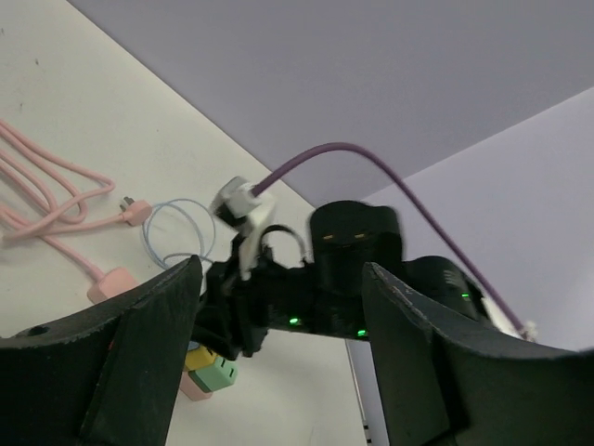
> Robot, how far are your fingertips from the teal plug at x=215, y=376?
0.346 meters
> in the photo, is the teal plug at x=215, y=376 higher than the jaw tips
no
